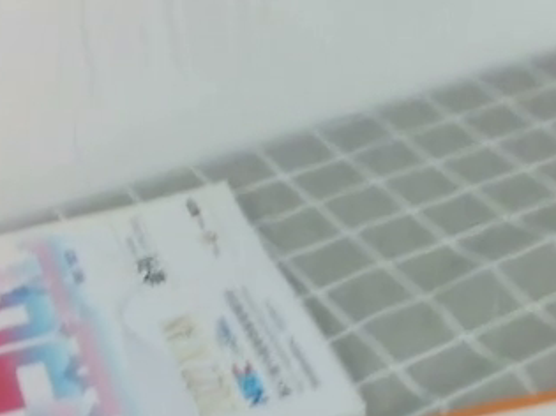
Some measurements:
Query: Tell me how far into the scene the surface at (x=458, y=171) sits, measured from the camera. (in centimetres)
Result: 71.3
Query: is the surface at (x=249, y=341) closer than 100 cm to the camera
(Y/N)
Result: Y
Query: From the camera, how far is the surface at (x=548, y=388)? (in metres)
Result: 0.537
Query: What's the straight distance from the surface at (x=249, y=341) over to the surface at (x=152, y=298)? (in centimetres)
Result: 6.7
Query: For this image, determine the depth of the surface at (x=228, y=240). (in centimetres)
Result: 63.6
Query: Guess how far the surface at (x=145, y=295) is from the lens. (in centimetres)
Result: 59.5
